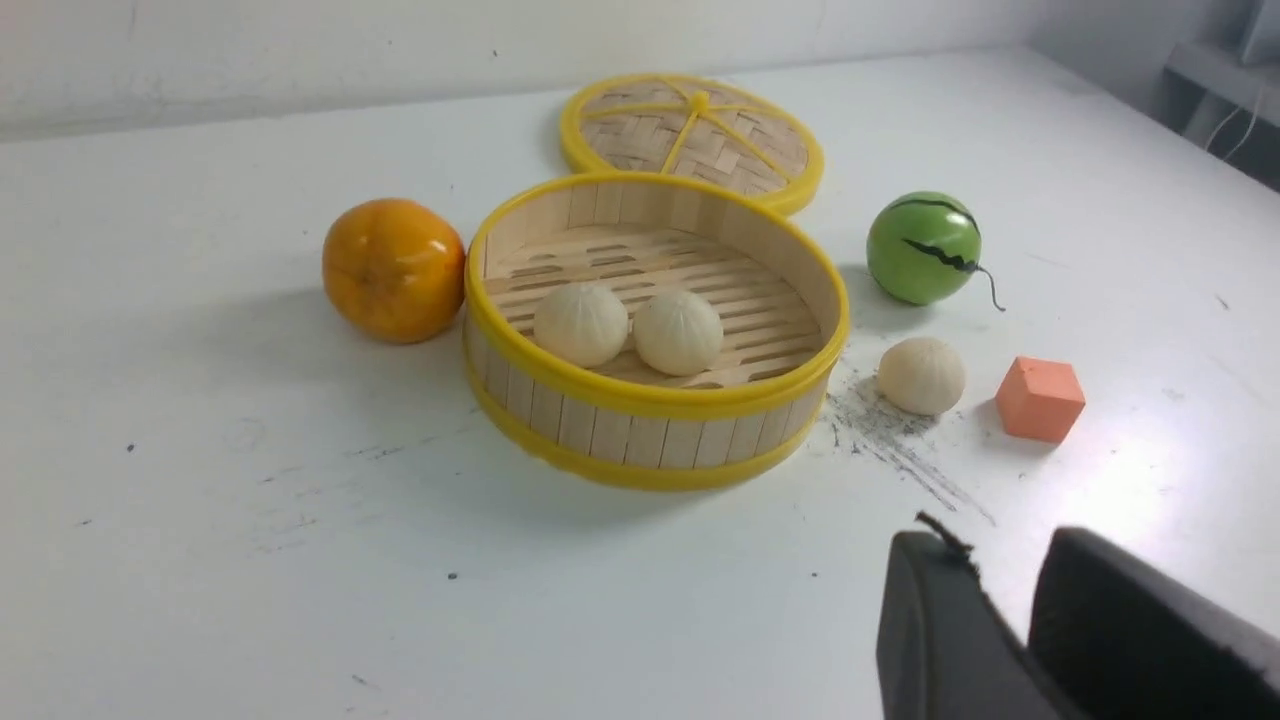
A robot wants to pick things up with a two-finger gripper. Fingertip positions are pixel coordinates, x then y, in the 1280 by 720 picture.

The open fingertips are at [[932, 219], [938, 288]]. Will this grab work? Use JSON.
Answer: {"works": true}

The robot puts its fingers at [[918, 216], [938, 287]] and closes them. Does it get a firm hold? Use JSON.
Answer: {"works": true}

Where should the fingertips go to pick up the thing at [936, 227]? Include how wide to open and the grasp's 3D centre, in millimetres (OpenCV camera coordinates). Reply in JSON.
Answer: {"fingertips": [[861, 239], [990, 259]], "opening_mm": 88, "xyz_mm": [188, -82, 607]}

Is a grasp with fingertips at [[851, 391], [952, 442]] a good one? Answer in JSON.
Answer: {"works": false, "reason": "slips"}

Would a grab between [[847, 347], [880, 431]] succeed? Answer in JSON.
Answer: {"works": false, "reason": "slips"}

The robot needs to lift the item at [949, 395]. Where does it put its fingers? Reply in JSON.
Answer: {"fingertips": [[865, 384], [965, 397]]}

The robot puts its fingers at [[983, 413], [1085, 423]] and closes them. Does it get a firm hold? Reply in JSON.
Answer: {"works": true}

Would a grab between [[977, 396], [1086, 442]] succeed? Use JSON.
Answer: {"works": true}

